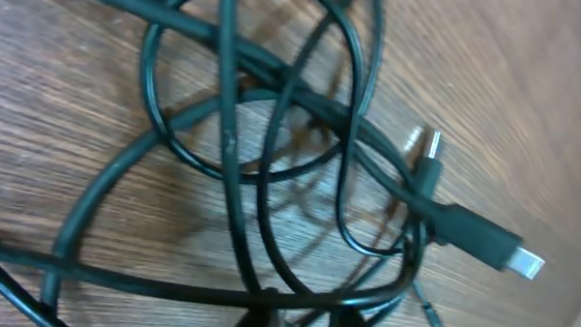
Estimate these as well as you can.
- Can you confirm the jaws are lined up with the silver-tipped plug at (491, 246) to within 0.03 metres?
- No
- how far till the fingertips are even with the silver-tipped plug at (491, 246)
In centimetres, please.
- Approximately 1.0 centimetres
